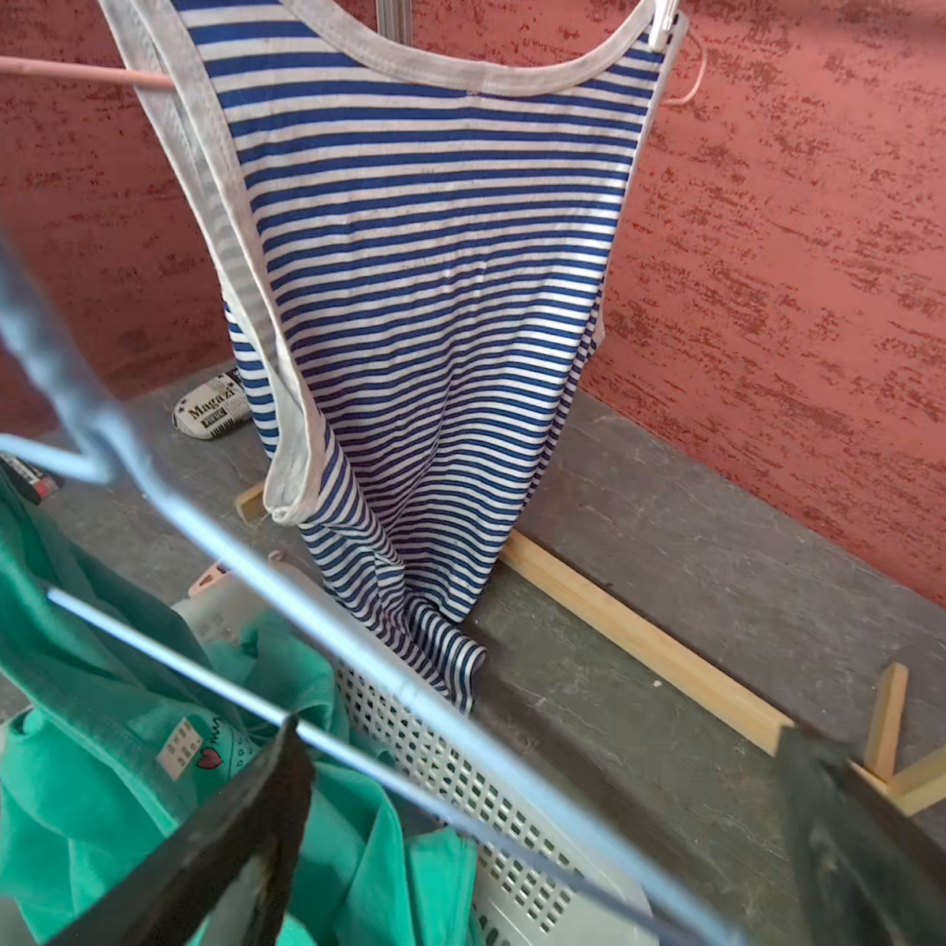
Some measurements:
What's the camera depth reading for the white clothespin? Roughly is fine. 33 cm
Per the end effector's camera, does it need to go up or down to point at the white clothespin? Up
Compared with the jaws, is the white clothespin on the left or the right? Right
